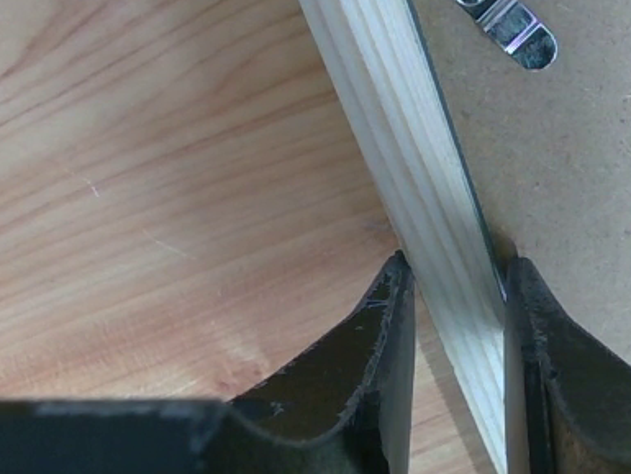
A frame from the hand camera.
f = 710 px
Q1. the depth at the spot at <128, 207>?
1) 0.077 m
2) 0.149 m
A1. 2)

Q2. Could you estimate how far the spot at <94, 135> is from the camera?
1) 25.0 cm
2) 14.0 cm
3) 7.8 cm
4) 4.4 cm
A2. 2)

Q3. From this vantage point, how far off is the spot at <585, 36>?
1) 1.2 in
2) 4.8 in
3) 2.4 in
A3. 2)

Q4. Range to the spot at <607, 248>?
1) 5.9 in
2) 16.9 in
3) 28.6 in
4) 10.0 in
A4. 1)

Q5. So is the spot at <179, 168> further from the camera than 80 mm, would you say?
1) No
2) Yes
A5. 2)

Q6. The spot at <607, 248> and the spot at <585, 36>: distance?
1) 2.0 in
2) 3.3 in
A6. 1)

